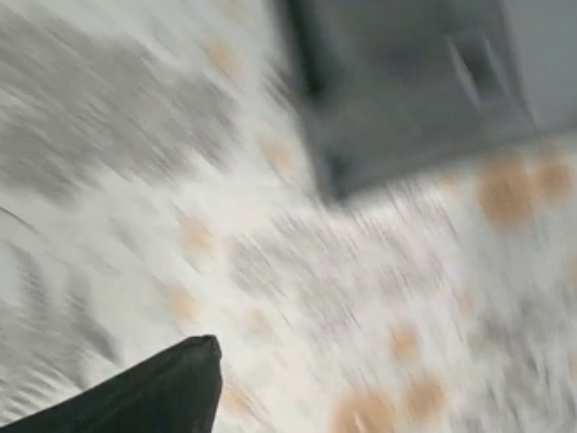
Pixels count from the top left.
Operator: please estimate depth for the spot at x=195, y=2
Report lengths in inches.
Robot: ~15.7 in
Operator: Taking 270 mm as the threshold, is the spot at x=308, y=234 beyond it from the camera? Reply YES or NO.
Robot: YES
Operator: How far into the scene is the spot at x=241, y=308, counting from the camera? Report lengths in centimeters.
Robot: ~39.8 cm
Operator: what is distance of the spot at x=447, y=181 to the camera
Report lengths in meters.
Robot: ~0.443 m
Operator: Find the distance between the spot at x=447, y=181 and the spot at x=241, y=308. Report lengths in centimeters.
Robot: ~14.8 cm
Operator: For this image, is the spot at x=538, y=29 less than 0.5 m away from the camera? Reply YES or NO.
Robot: YES
